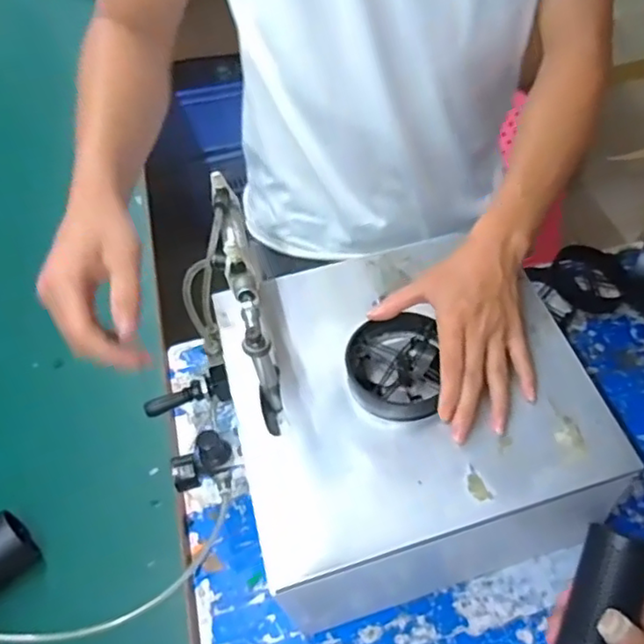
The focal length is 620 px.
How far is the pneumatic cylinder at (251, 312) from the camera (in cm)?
53.9
